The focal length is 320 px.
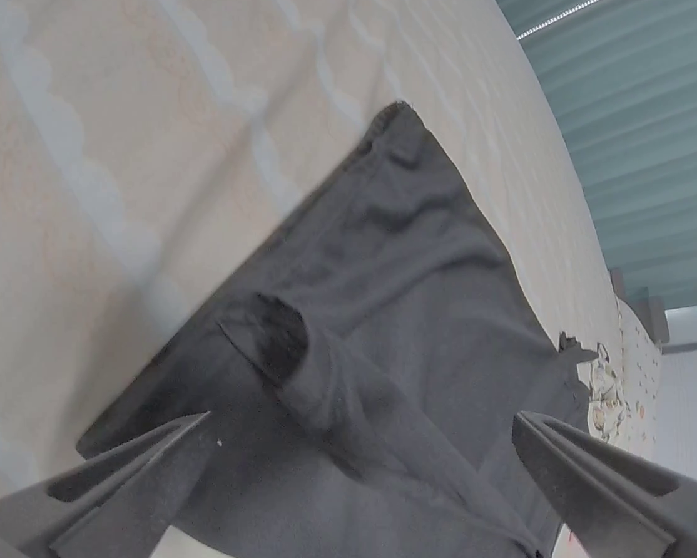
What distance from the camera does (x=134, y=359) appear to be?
9.9 cm

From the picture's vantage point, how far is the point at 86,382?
3.43 inches

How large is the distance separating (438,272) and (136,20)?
0.228m

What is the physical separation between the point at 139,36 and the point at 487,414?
0.331 metres

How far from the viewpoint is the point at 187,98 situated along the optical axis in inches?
4.79

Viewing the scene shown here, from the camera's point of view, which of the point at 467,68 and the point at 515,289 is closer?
the point at 515,289

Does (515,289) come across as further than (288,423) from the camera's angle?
Yes

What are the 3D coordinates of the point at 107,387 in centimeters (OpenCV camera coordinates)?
(-8.0, 3.7, 9.1)

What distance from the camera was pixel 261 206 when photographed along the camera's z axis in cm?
14.3

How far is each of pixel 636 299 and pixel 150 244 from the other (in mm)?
2337

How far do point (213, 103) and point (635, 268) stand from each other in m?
2.159

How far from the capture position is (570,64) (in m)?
1.060

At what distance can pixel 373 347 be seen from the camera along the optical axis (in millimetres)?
173

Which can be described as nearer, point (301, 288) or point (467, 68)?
point (301, 288)

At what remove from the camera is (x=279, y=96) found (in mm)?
156

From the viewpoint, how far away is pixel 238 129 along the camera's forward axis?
0.138 metres

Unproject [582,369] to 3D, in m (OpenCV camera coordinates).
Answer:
(0.463, 0.187, 0.547)

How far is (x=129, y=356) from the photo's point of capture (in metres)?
0.098

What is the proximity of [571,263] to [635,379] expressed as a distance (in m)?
0.837

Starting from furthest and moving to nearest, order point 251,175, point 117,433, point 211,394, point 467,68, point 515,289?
point 467,68
point 515,289
point 251,175
point 211,394
point 117,433

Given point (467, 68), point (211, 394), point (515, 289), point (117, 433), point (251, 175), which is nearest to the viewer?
point (117, 433)

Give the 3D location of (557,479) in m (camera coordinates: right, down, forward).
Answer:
(0.053, 0.052, 0.067)

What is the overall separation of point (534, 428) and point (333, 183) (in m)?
0.146
